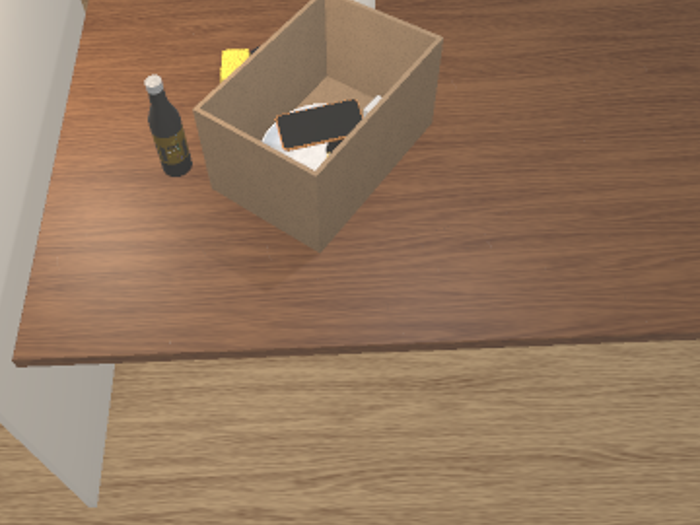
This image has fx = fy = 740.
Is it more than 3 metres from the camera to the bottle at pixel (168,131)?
no
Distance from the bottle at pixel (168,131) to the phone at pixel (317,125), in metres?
0.27 metres
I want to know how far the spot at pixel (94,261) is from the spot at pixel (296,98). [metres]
0.52 metres
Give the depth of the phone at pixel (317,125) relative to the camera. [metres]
1.35 metres
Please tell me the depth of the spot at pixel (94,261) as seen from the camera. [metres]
1.32 metres
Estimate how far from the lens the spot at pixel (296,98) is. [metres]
1.50 metres
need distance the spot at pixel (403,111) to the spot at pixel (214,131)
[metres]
0.34 metres
